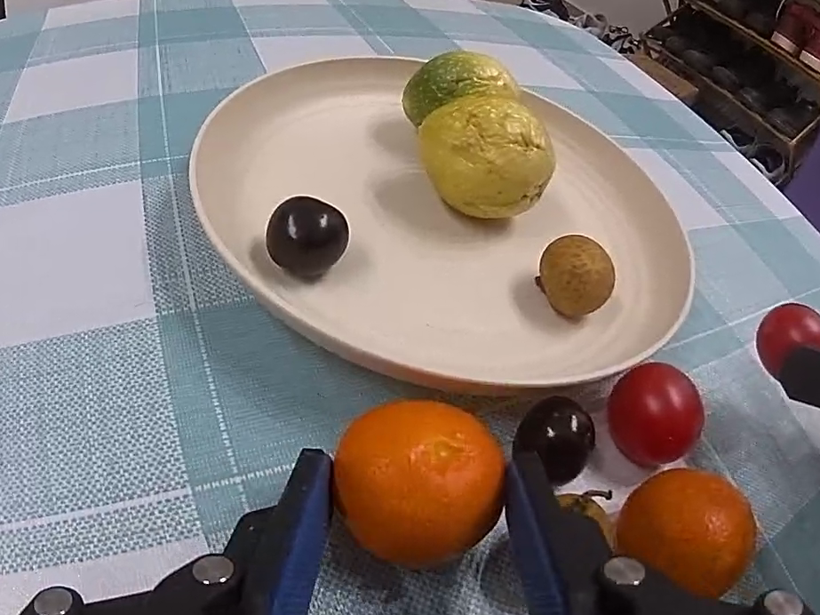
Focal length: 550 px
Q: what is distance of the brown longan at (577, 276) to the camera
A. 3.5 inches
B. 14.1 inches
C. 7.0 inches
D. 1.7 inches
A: C.
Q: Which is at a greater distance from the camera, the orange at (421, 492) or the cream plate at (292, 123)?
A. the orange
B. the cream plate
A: B.
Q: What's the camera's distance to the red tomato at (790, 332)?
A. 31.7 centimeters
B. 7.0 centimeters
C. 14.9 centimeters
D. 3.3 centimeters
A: C.
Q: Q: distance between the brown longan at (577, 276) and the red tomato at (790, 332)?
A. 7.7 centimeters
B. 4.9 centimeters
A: A.
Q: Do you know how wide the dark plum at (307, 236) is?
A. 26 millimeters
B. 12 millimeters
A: A.
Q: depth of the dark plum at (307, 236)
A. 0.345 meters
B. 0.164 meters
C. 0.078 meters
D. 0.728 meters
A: B.
